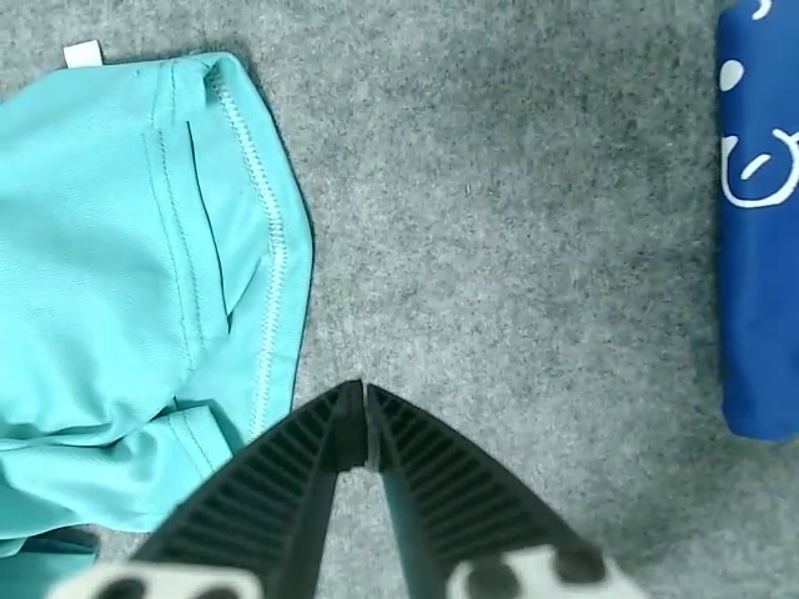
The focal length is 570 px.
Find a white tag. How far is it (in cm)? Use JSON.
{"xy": [81, 55], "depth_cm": 18.3}
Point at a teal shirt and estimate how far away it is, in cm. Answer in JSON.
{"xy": [156, 233], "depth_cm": 19.7}
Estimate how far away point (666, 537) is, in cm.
26.1
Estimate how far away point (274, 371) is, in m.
0.214
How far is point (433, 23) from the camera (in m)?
0.180
